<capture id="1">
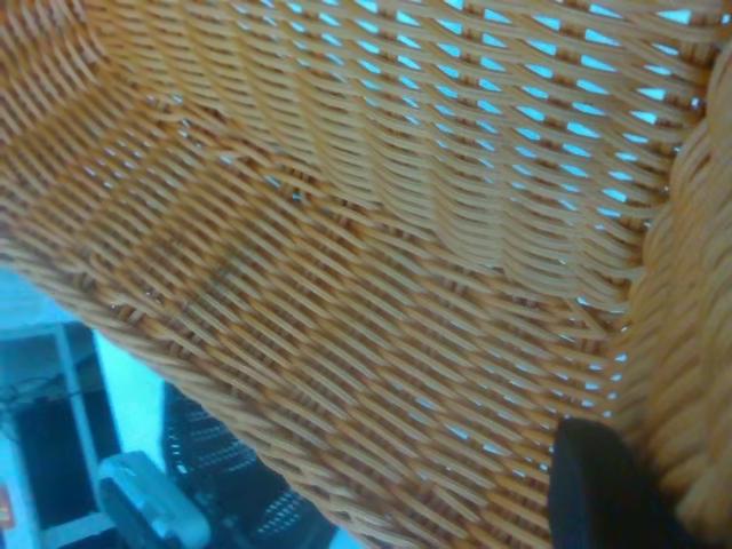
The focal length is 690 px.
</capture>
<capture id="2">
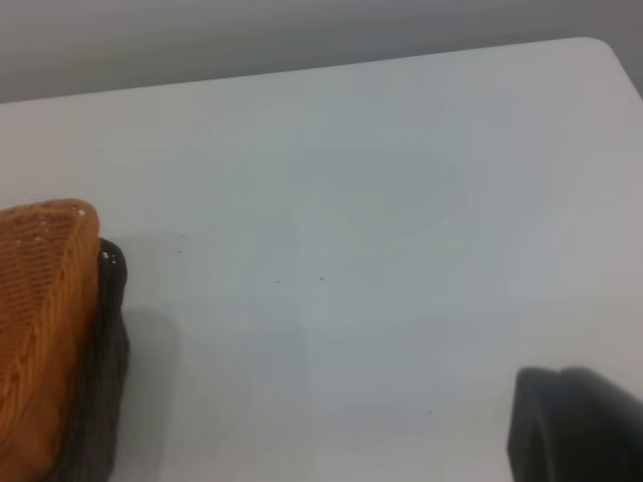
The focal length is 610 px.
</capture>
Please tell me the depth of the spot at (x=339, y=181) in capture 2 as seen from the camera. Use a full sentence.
The z-distance from the camera to the spot at (x=339, y=181) in capture 2 is 42.0 cm.

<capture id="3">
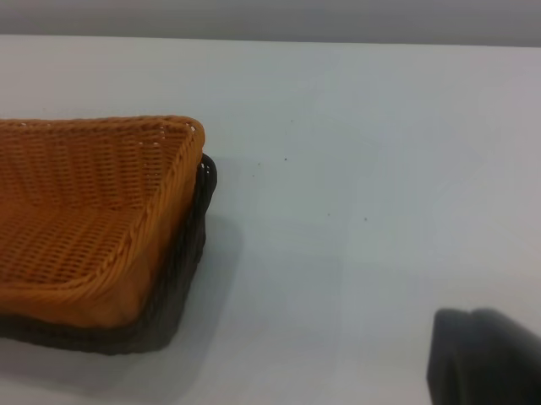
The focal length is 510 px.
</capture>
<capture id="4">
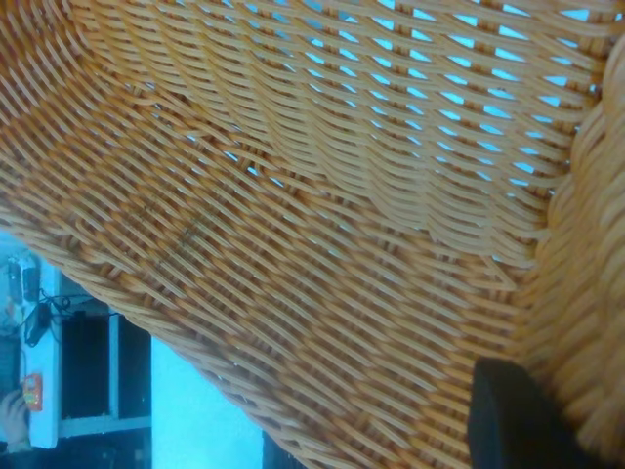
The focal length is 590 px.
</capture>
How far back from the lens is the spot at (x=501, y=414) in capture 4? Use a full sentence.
Relative to the camera, the spot at (x=501, y=414) in capture 4 sits at a depth of 9.6 cm.

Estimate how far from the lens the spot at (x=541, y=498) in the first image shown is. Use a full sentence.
From the lens, the spot at (x=541, y=498) in the first image shown is about 19.9 cm away.

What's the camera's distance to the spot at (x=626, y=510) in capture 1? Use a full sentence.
The depth of the spot at (x=626, y=510) in capture 1 is 9.0 cm.

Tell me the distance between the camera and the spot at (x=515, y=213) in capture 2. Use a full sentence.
The photo places the spot at (x=515, y=213) in capture 2 at a depth of 38.7 cm.

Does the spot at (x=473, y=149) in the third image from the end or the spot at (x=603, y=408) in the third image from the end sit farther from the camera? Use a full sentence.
Between the spot at (x=603, y=408) in the third image from the end and the spot at (x=473, y=149) in the third image from the end, the one that lies farther from the camera is the spot at (x=473, y=149) in the third image from the end.

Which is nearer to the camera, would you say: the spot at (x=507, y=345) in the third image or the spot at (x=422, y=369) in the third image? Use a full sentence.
Weighing the spot at (x=507, y=345) in the third image against the spot at (x=422, y=369) in the third image for camera distance, the nearer is the spot at (x=507, y=345) in the third image.

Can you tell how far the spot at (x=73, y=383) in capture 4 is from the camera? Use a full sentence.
From the lens, the spot at (x=73, y=383) in capture 4 is about 140.6 cm away.

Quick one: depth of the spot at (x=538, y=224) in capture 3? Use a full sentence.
Along the camera's viewing axis, the spot at (x=538, y=224) in capture 3 is 35.6 cm out.

